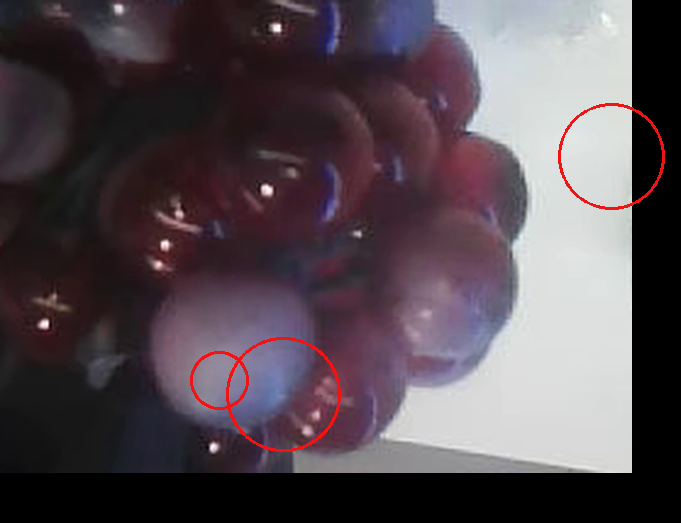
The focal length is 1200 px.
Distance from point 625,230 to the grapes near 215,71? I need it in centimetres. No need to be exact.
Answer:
52
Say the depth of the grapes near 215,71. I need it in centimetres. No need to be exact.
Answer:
16
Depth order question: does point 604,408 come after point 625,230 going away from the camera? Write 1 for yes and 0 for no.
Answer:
1
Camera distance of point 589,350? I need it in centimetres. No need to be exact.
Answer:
75
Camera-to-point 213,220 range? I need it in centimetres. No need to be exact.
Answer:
15
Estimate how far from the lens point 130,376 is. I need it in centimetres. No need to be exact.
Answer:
17
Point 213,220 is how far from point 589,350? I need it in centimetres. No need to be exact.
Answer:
63
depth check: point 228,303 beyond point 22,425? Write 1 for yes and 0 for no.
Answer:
0
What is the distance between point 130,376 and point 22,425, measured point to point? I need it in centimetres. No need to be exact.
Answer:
2
